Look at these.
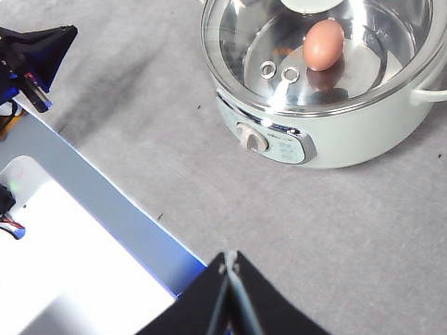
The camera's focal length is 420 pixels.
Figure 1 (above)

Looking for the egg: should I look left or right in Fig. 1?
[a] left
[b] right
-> [b]
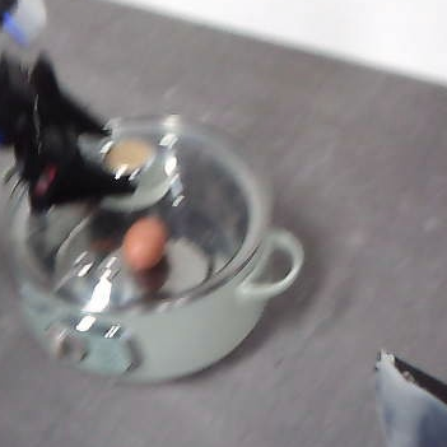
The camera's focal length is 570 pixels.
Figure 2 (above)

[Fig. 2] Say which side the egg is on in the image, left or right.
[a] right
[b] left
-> [b]
